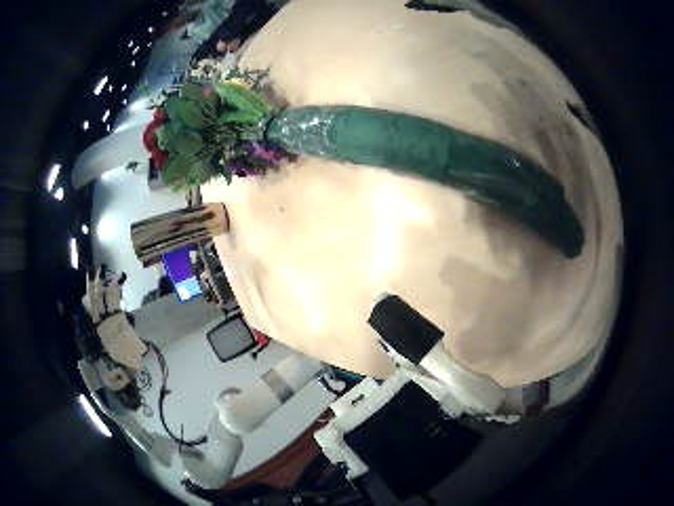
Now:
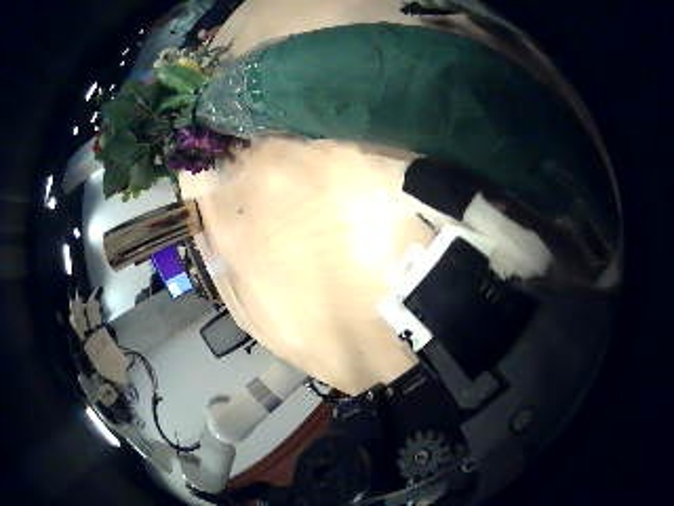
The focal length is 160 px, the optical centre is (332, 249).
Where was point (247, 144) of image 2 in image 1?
[293, 159]
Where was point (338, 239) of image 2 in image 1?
[363, 223]
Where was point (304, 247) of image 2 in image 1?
[337, 232]
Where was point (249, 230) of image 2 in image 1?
[288, 225]
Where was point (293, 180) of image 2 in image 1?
[333, 186]
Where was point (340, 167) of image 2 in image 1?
[365, 179]
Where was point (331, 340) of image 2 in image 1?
[352, 309]
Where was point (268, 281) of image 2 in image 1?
[300, 266]
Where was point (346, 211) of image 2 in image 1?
[369, 206]
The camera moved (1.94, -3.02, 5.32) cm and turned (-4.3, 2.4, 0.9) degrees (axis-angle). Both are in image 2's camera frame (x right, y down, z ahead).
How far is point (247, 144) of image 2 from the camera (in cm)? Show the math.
Same point in image 1: (293, 159)
Lens distortion: too large to triangulate
Depth ≈ 11.9 cm
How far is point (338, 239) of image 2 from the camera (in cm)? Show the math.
Same point in image 1: (363, 223)
Lens distortion: small
With the camera's turn undone = (363, 223) rotated by (4.3, -2.4, -0.9) degrees = (356, 210)
Parallax in y = 210 - 239 = -29 px
Pixels from centre = 210 - 249 = -39 px
Depth = (focal length × move down - pixels from centre × move ahead) / parallax = (160 × (-3.02) - (-39) × 5.32) / (-29) = (-483.2 - (-207.48)) / (-29) = -275.72 / (-29) = 9.5 cm
